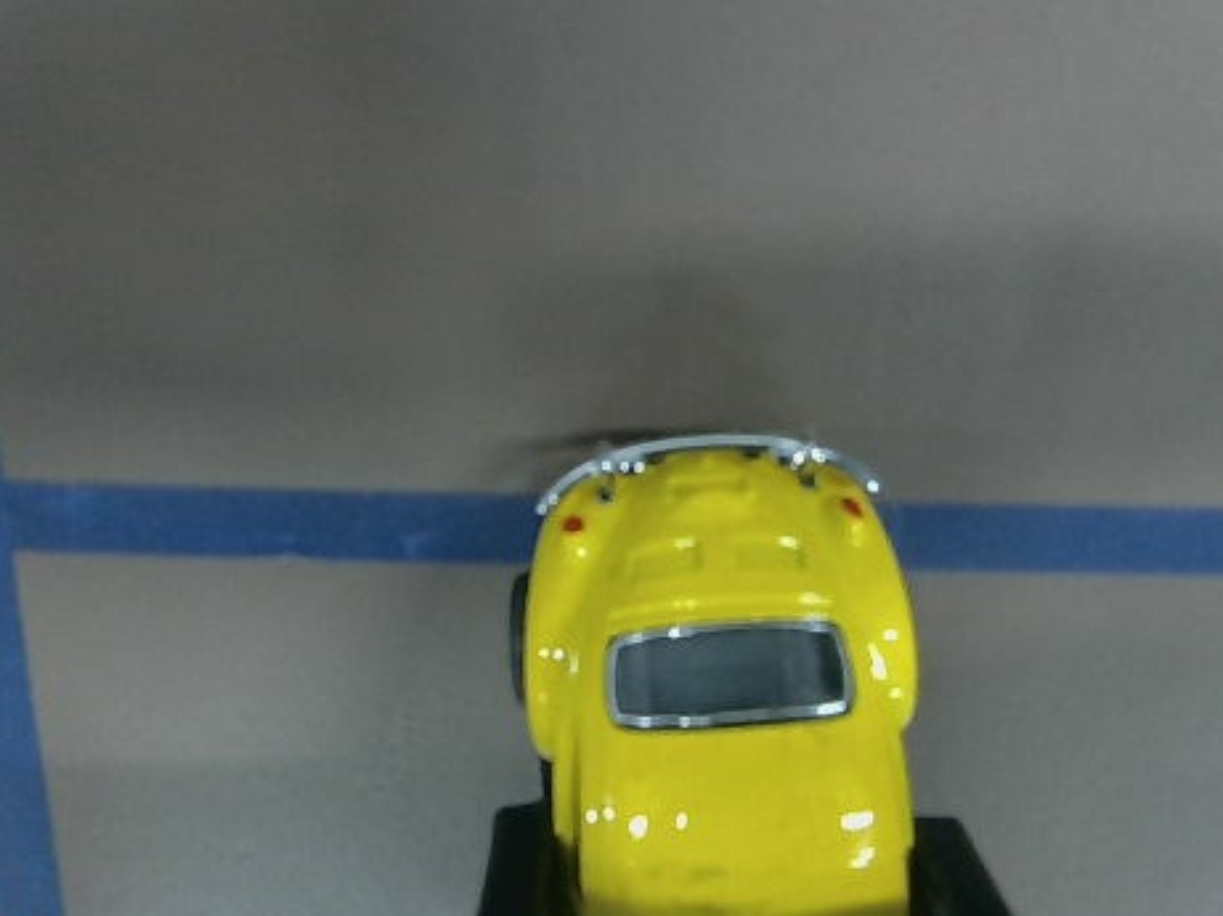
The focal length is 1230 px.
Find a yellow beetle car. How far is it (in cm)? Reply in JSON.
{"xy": [714, 651], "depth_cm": 13.2}
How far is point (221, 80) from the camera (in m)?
0.149
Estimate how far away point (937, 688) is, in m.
0.179
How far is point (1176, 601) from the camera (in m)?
0.176
